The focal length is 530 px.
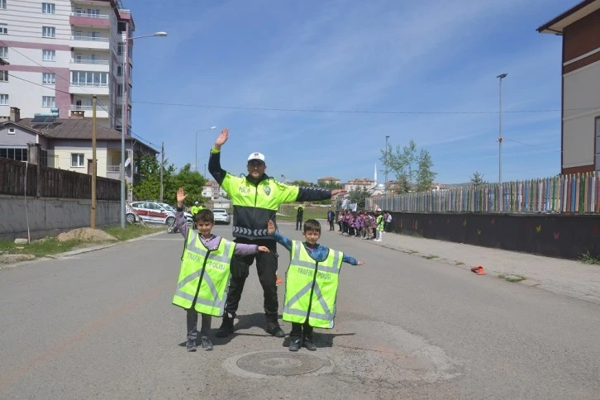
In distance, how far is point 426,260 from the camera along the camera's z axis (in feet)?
55.3

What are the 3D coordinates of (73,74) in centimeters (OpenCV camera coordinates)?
(-2389, -1323, 5612)

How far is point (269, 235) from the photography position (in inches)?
221

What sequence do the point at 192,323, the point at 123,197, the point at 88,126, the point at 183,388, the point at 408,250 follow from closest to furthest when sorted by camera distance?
1. the point at 183,388
2. the point at 192,323
3. the point at 408,250
4. the point at 123,197
5. the point at 88,126

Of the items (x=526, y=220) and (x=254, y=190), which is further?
(x=526, y=220)

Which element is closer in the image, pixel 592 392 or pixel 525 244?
pixel 592 392

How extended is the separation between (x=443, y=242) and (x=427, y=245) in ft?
6.46

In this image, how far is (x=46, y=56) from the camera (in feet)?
181

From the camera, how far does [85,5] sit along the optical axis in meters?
56.2

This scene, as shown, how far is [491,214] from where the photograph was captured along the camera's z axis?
2014 centimetres

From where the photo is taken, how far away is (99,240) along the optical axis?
69.3 feet

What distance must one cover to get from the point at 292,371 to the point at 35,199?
1753 cm

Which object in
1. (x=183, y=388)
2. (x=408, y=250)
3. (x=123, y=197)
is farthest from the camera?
(x=123, y=197)

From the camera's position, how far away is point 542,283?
10.9 meters

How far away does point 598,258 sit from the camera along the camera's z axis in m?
13.8

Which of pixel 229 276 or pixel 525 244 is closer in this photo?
pixel 229 276

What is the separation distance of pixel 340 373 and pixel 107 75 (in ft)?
193

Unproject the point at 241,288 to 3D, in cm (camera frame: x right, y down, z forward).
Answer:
(-65, 99, 593)

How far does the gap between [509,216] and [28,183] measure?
17.0 metres

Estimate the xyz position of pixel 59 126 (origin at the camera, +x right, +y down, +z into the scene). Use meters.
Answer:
(-21.98, -6.77, 48.62)

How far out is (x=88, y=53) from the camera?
56.8 metres

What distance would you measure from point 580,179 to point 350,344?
38.7 feet

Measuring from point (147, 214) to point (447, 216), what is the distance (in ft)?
70.5
